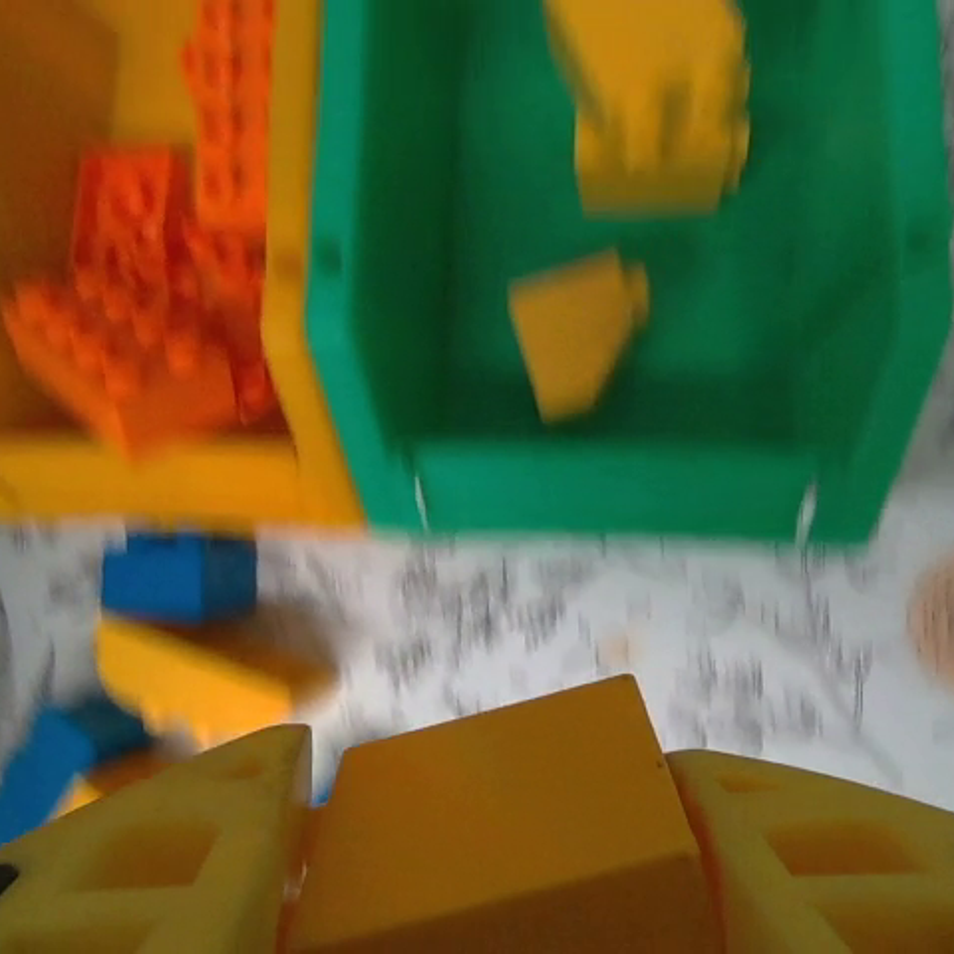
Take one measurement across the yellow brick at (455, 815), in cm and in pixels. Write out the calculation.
Real size ~ 3.3 cm
Endpoints: (318, 815), (684, 815)
Size in the image = 684 - 318 = 366 px
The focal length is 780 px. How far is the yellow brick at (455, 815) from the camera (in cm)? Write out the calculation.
Depth = focal length * real size / size in the image = 780 * 3.3 / 366 = 7.0 cm
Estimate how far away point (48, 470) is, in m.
0.207
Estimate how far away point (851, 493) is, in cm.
16.6
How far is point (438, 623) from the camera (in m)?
0.228
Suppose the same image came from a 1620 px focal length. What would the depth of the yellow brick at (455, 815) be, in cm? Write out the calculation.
Depth = focal length * real size / size in the image = 1620 * 3.3 / 366 = 14.6 cm
